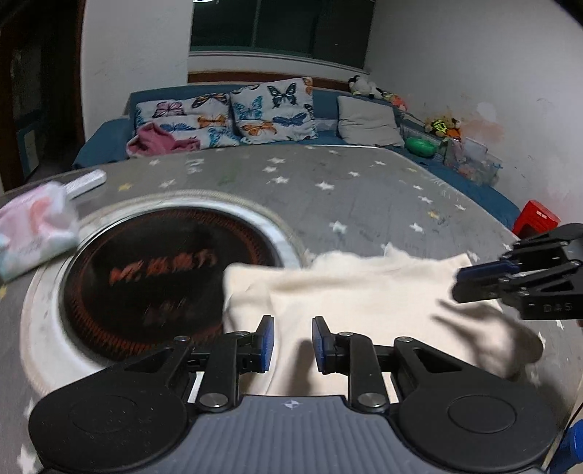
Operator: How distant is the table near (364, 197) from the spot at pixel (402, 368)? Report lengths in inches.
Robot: ~14.4 in
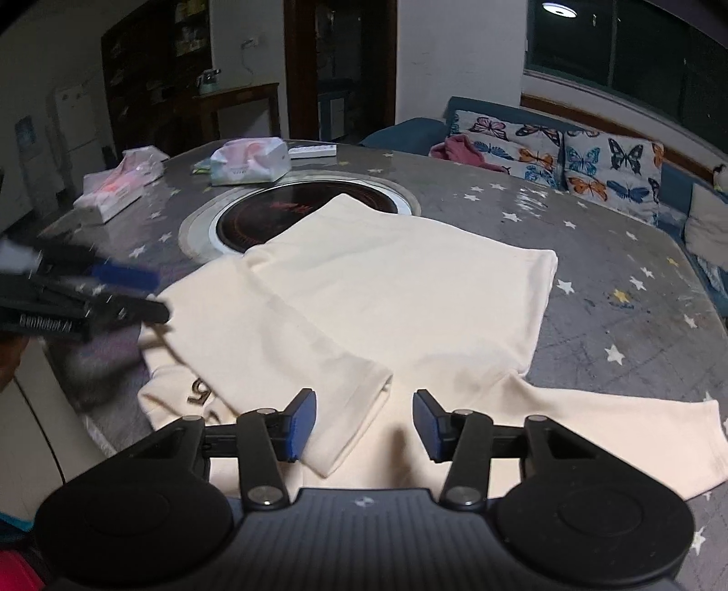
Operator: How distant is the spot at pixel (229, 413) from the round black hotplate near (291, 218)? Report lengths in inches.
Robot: ~11.3 in
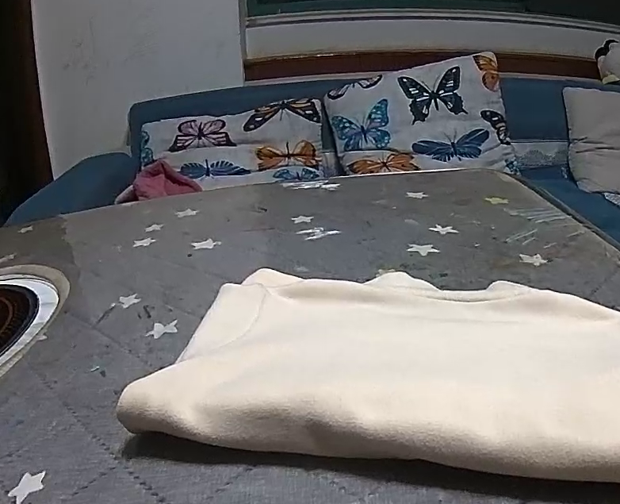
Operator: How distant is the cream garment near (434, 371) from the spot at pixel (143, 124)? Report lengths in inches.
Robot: ~76.0 in
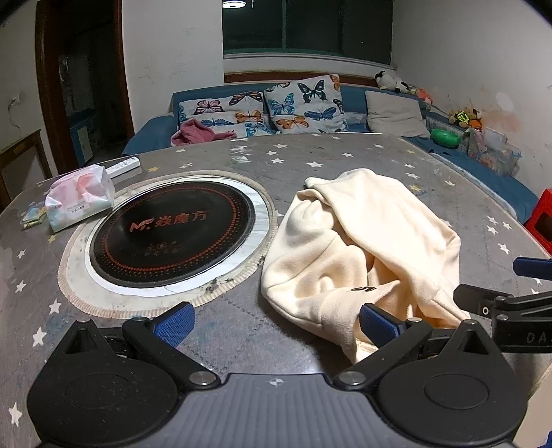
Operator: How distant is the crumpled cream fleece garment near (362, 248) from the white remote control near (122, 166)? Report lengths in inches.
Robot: ~19.6 in
